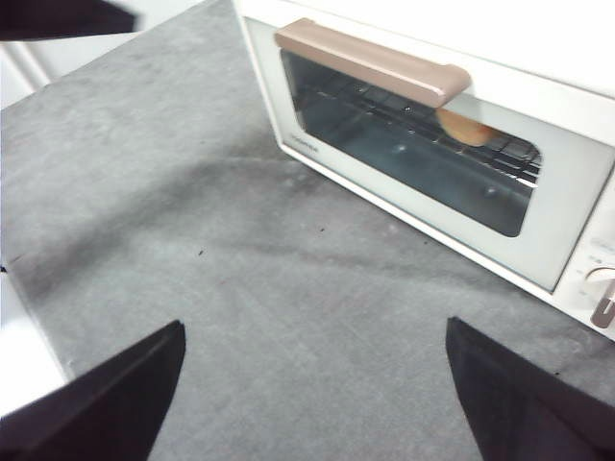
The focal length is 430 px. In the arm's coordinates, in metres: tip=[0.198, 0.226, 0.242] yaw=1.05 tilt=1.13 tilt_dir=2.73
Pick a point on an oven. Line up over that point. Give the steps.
Oven: pixel (485, 153)
Going straight down, the gripper lands: below the picture
Offset right in the picture ≈ 0.120 m
Offset up in the picture ≈ 0.251 m
Picture right, in the arm's axes = (cos(yaw), sin(yaw)) = (cos(1.05), sin(1.05)) = (0.498, 0.867)
Picture up, in the arm's axes = (-sin(yaw), cos(yaw)) = (-0.867, 0.498)
Move = offset right · picture right + offset up · picture up = 0.120 · (0.498, 0.867) + 0.251 · (-0.867, 0.498) = (-0.158, 0.229) m
Target = tip + move = (0.198, 0.226) + (-0.158, 0.229) = (0.040, 0.455) m
Length of the move = √((-0.158)² + 0.229²) = 0.278 m
Lined up to begin with (within 0.02 m)? 0.278 ≥ 0.02, so no
